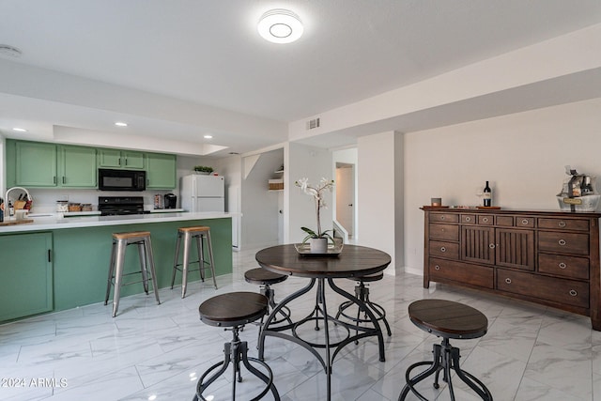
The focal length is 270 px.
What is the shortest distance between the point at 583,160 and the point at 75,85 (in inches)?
210

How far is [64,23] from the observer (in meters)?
2.04

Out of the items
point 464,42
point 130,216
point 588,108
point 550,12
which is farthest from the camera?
point 130,216

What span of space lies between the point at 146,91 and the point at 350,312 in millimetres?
3490

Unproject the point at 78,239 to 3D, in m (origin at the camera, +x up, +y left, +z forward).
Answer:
(-0.41, 2.37, 2.93)

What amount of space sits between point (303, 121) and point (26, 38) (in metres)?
3.26

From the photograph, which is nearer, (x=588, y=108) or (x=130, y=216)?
(x=588, y=108)

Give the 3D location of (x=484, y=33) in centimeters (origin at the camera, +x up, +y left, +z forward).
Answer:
(132, -145, 217)

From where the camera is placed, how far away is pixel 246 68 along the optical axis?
2.74 m

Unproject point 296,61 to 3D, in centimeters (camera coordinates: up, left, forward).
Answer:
(132, 4, 261)

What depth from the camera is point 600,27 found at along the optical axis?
205 centimetres

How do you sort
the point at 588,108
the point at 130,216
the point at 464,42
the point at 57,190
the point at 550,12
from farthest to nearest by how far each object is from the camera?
1. the point at 57,190
2. the point at 130,216
3. the point at 588,108
4. the point at 464,42
5. the point at 550,12

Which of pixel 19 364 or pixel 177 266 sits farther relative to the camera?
pixel 177 266

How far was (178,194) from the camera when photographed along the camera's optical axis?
6.38 metres

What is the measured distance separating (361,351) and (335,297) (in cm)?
109

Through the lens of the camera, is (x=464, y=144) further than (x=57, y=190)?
No

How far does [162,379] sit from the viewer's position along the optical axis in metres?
1.77

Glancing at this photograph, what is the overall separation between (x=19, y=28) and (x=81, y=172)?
3.56 meters

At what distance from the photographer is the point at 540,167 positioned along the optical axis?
10.1 feet

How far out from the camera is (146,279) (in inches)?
125

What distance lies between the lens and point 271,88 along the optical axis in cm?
327

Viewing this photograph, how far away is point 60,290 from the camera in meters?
2.81

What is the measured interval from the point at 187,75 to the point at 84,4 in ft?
3.59
